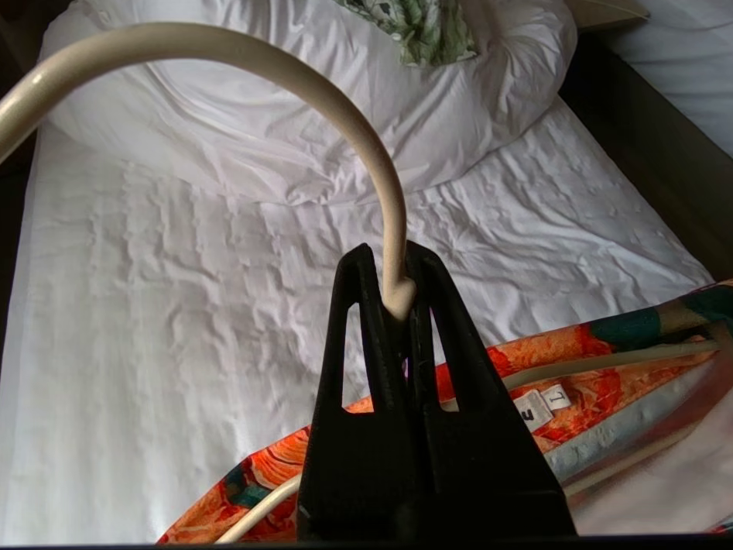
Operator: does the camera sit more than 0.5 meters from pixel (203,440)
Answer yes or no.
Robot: yes
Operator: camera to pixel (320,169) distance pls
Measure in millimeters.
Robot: 946 millimeters
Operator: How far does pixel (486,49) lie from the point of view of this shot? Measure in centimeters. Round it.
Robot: 97 centimeters
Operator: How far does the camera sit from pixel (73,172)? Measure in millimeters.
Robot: 1047 millimeters
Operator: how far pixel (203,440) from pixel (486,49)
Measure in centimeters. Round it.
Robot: 85 centimeters
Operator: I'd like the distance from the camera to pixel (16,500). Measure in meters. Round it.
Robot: 0.66 meters
